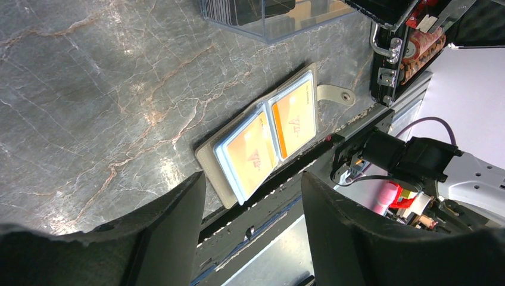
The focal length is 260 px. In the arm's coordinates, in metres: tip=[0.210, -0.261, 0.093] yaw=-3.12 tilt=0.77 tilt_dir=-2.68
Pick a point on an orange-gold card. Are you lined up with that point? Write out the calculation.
Orange-gold card: pixel (293, 108)
Where the gripper would land if it went straight down: (180, 122)
Offset right in the image ~ 0.122 m
Offset up in the image ~ -0.023 m, after correcting for the viewing angle (in raw pixels, the point is above the landing spot)
Image right, in the arm's axes = (cos(yaw), sin(yaw)) = (cos(-3.12), sin(-3.12)) = (-1.000, -0.022)
Image up, in the arm's axes = (-sin(yaw), cos(yaw)) = (0.022, -1.000)
Move = offset right * image right + offset up * image up = 0.122 * (-1.000, -0.022) + (-0.023) * (0.022, -1.000) = (-0.123, 0.020) m
Goal = tip + move = (0.210, -0.261) + (-0.123, 0.020) = (0.087, -0.241) m
Distance to move = sqrt((-0.123)**2 + 0.020**2) = 0.125 m
Lined up (within 0.02 m)? 0.125 >= 0.02, so no
